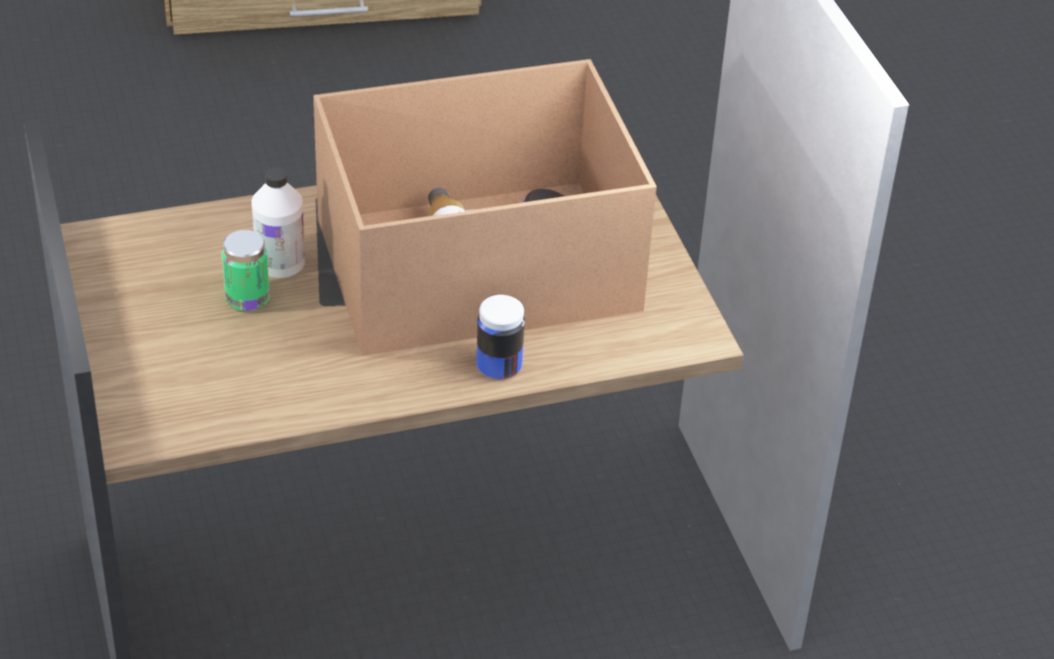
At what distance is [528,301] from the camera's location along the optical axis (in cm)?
282.7

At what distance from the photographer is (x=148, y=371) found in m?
2.77

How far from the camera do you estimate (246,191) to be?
162.79 inches

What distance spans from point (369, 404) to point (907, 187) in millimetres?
1821

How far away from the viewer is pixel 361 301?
2746mm

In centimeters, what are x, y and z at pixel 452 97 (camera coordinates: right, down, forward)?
(-10.5, -32.7, 293.5)

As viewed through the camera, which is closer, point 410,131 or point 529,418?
point 410,131

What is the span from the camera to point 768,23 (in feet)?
9.72

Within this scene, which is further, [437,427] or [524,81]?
[437,427]

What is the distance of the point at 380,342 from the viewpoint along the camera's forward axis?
2.80m

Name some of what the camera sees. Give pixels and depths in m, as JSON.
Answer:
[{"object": "jar", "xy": [500, 337], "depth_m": 2.730}]

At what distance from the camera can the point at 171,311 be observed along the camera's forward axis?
9.393 feet

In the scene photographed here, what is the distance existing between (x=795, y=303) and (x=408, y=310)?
61.2 cm

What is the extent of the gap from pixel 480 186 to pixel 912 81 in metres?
1.74

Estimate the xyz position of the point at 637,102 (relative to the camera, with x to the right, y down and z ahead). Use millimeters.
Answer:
(234, -480, 4408)

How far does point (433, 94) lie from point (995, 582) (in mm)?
1285

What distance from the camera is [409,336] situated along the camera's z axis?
9.221ft
